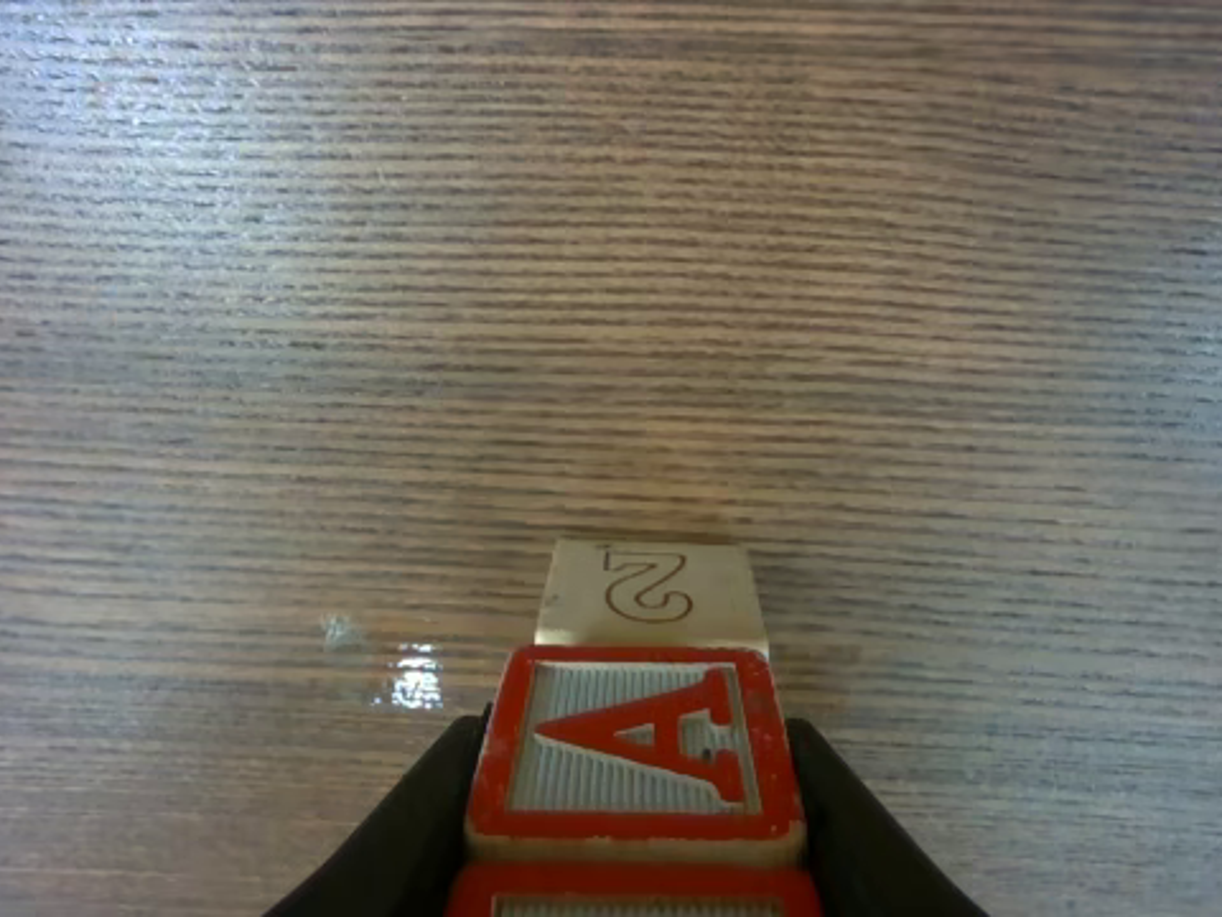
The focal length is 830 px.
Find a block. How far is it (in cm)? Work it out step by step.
Location: (637, 594)
Endpoints: (545, 590), (756, 599)
Apparent size = √((756 − 545)² + (599 − 590)²) = 211 px
True size ≈ 2.9 cm
Distance from the camera = focal length × true size ÷ apparent size = 830 × 2.9 ÷ 211 = 11.4 cm
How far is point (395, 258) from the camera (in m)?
0.119
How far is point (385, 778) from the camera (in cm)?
14.9
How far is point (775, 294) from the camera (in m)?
0.120
